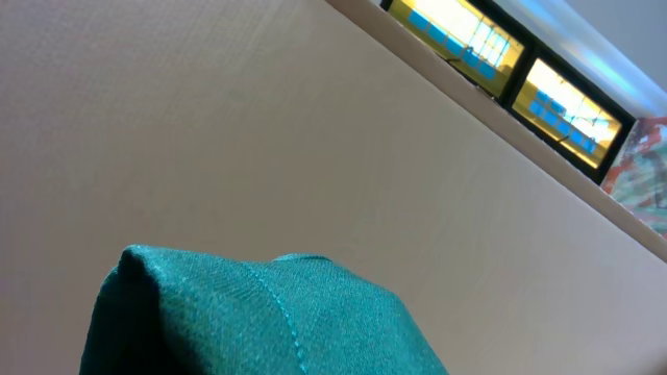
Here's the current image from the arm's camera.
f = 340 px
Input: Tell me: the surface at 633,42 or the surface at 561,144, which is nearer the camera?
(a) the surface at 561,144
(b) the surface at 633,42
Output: b
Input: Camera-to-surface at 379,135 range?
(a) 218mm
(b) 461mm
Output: b
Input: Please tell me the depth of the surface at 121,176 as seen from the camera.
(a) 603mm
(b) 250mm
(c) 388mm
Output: c
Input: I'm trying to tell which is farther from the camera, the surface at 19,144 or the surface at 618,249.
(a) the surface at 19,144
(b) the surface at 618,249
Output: b
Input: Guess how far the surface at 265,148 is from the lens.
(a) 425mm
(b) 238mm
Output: a
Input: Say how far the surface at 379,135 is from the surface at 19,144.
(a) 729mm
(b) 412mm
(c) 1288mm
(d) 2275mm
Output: b
